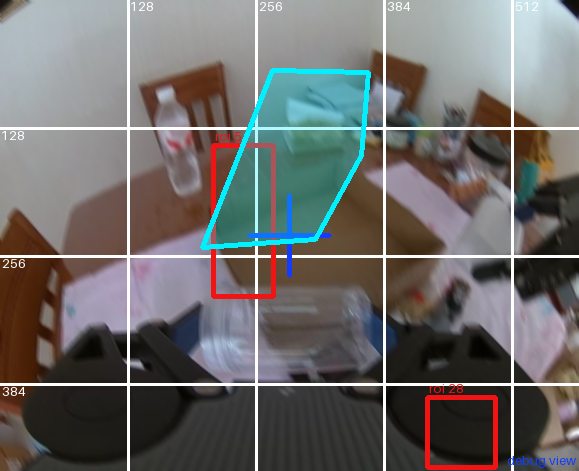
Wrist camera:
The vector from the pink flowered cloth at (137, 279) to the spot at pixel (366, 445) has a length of 42.3 centimetres.
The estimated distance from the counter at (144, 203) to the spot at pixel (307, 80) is 120.3 centimetres.
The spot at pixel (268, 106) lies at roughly 130.4 centimetres from the camera.
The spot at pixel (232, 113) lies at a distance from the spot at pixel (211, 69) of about 28.0 centimetres.
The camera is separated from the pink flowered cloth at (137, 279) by 37.9 centimetres.
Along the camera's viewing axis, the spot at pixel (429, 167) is 57.0 centimetres out.
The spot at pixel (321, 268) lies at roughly 36.8 centimetres from the camera.
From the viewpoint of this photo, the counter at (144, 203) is 52.0 centimetres away.
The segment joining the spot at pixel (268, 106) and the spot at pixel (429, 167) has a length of 101.7 centimetres.
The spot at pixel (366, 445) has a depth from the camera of 4.0 centimetres.
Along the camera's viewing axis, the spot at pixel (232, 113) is 123.3 centimetres out.
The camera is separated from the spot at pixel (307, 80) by 129.7 centimetres.
